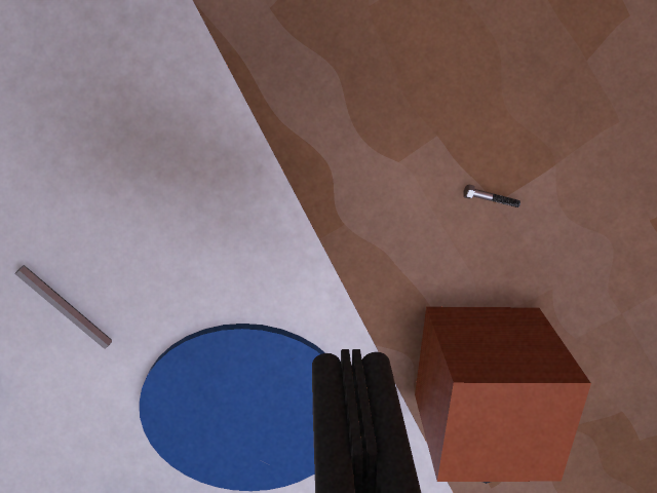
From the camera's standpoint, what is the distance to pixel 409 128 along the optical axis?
20.0 centimetres

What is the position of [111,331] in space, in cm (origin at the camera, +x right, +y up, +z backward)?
(-9.1, -3.5, -23.2)

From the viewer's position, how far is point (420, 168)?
20.6 cm

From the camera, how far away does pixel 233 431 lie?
254 millimetres

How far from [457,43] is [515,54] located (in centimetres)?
2.0

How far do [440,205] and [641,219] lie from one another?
0.079 metres

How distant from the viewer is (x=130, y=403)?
0.820ft

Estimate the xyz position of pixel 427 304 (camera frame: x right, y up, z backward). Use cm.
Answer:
(4.1, -2.4, -23.3)

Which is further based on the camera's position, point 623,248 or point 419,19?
point 623,248

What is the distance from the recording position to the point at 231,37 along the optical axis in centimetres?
18.3

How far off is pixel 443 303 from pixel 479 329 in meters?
0.019

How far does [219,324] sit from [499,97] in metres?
0.139

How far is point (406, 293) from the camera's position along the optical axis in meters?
0.230

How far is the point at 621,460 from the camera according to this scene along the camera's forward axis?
0.913 ft

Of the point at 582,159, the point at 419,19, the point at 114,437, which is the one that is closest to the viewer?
the point at 419,19

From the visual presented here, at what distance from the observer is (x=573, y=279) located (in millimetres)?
230

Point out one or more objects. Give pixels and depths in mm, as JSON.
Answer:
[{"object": "bolt", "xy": [489, 196], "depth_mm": 208}, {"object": "coaster", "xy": [234, 407], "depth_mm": 248}, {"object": "cube", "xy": [497, 394], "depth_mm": 194}]

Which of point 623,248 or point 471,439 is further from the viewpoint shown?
point 623,248
